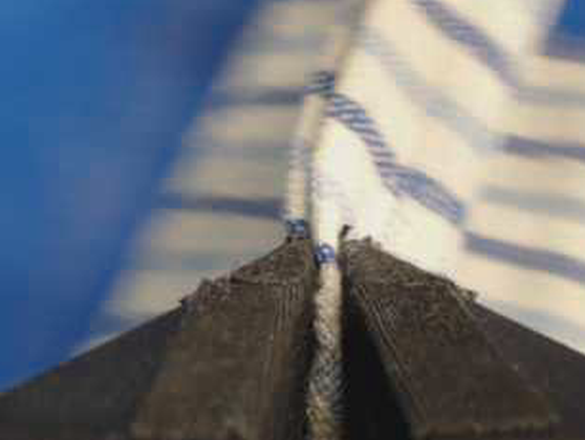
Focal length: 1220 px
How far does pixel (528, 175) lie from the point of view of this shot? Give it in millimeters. 262 mm
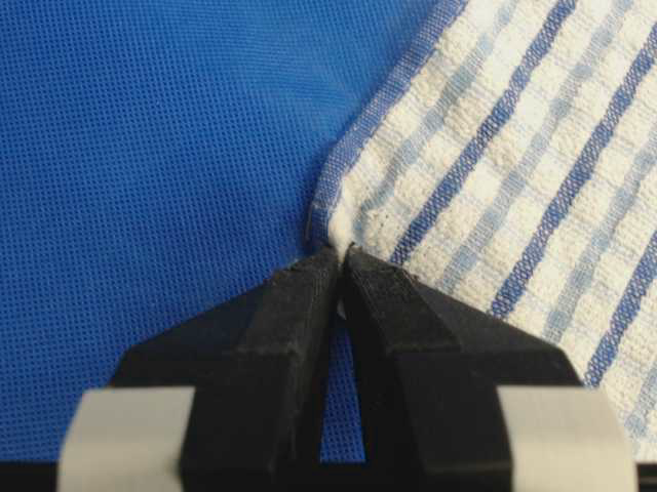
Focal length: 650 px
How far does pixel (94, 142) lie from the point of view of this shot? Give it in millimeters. 155 mm
